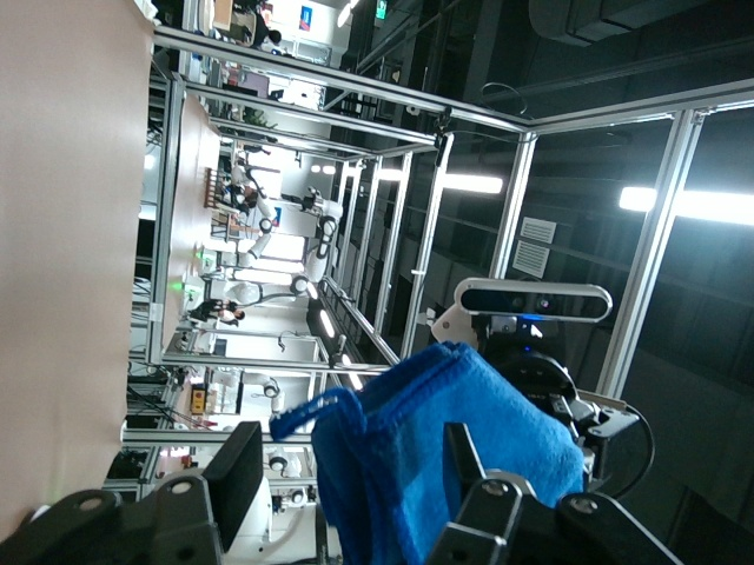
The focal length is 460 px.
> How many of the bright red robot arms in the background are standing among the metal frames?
The robot arms in the background are white, not red.
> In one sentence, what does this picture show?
A sideways view of a robotics lab, with a blue towel near black grippers, a pale tabletop on the left, and metal frames and white robot arms in the background.
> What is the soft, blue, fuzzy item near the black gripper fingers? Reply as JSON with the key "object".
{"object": "towel"}
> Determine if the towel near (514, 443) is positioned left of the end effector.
no
